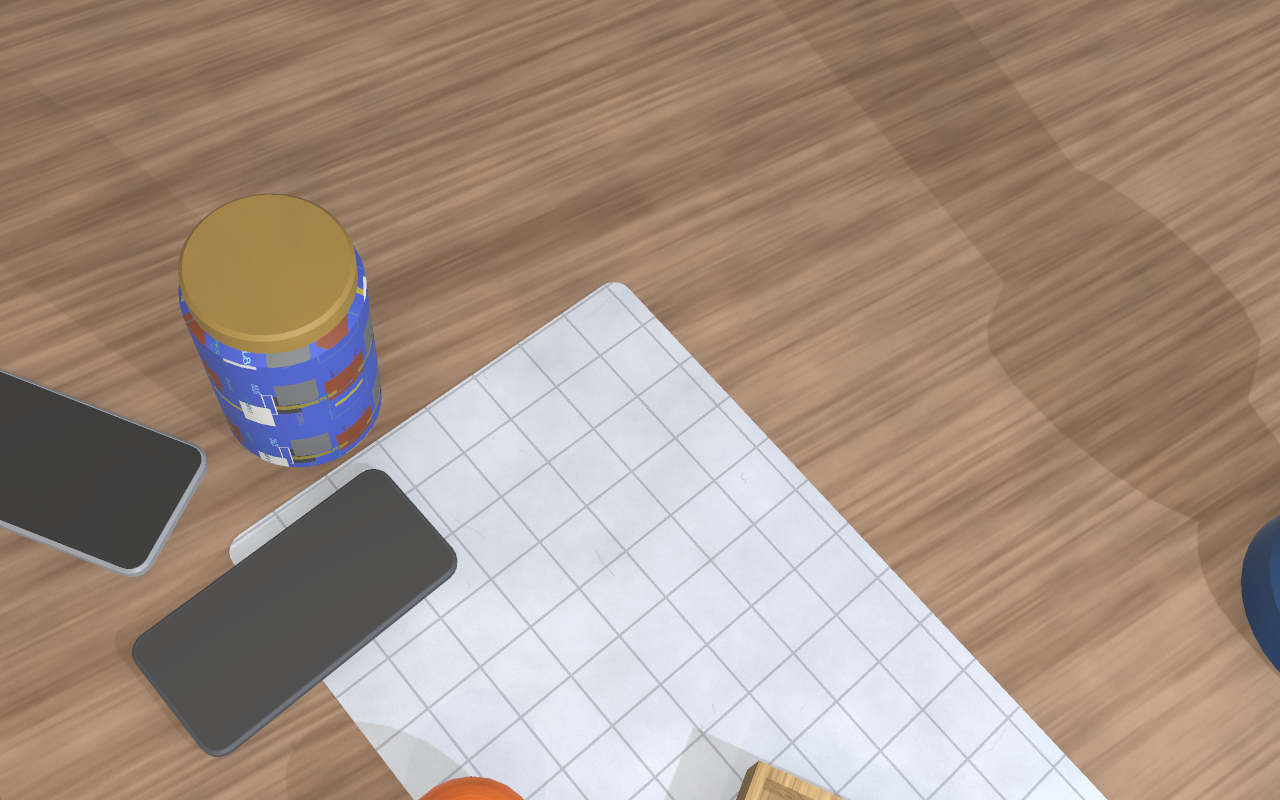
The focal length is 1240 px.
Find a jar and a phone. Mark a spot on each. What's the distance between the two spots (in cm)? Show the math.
Jar: at (282, 327), depth ≈ 52.2 cm
Phone: at (293, 611), depth ≈ 60.2 cm
Difference in the image plane ≈ 13.4 cm
Depth difference = 60.2 - 52.2 = 8.0 cm
Straight-line distance = √(difference in the image plane² + depth difference²) = √(13.4² + 8.0²) = 15.6 cm
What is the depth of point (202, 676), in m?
0.584
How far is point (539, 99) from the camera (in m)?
0.764
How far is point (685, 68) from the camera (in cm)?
78.9
